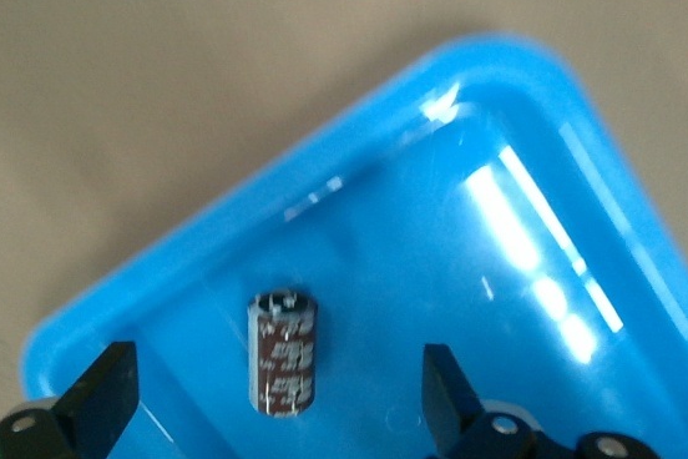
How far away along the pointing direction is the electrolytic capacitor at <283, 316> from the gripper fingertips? 35 millimeters or so.
